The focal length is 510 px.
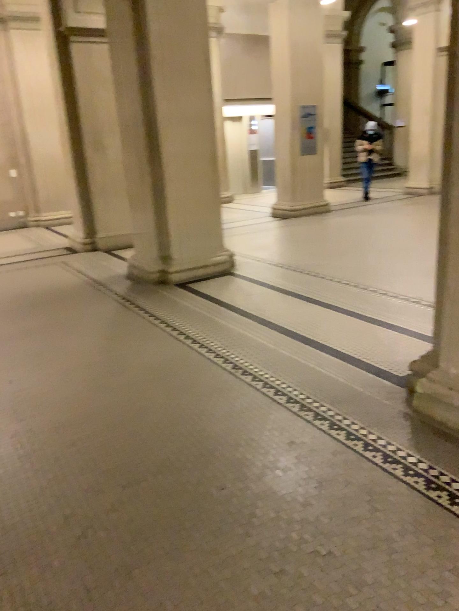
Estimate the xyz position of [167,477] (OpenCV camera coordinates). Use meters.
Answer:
(-0.29, 0.85, 2.43)

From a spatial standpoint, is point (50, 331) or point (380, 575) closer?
point (380, 575)

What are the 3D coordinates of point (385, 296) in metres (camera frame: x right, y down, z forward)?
(1.46, -0.03, 4.78)

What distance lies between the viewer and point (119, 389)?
337 cm

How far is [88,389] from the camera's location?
11.1ft

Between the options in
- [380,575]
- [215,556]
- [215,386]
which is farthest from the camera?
[215,386]

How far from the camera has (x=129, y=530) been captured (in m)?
2.11

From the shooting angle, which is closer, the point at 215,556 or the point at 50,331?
the point at 215,556

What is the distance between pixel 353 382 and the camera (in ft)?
10.7

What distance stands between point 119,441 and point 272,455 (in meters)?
0.83

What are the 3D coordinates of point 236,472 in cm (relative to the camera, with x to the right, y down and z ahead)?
(4, 83, 244)

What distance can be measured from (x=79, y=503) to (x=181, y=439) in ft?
2.10

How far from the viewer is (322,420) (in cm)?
284

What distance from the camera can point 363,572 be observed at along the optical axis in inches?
72.2

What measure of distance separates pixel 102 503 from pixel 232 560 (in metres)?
0.68

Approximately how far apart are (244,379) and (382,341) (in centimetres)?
115

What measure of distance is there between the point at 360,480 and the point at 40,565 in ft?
4.55

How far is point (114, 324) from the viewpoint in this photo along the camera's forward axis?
15.1 feet

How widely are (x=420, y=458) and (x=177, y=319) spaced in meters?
2.65

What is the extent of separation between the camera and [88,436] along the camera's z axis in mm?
2818

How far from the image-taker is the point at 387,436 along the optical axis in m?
2.63

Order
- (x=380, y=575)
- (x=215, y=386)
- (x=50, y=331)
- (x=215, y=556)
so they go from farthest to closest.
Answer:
(x=50, y=331)
(x=215, y=386)
(x=215, y=556)
(x=380, y=575)

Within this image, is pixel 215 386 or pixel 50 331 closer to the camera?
pixel 215 386
